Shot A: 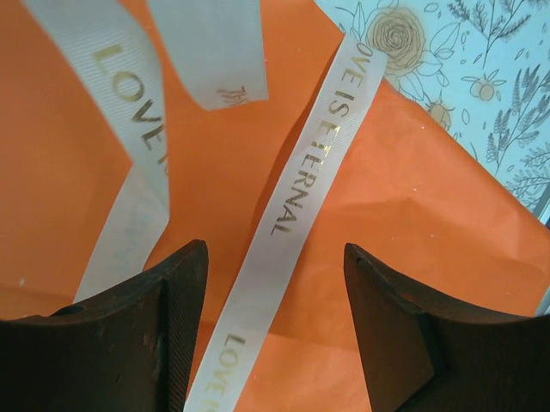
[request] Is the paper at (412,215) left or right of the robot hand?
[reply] Right
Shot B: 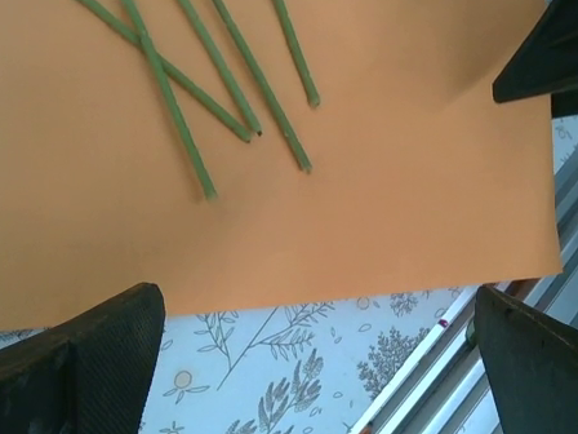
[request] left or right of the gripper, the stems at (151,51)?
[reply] Left
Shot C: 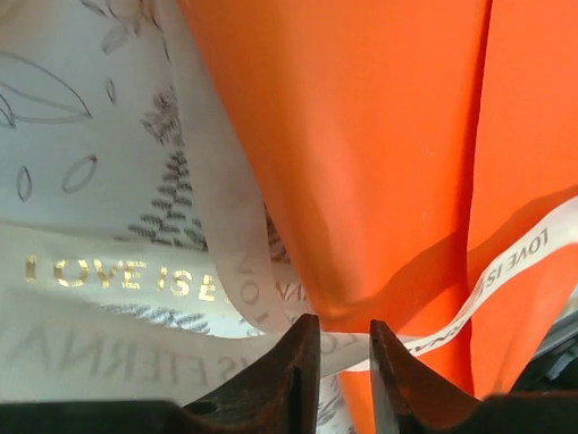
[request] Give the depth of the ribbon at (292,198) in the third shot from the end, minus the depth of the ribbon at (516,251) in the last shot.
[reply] -51 mm
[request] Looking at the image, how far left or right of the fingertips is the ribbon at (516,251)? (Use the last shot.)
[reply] Right by 83 mm
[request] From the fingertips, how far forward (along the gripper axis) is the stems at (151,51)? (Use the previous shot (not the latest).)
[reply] About 153 mm
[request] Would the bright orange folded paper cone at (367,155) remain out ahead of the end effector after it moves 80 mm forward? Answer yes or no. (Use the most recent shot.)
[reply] No
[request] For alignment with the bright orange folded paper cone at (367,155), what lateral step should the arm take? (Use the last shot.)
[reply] Right by 7 mm
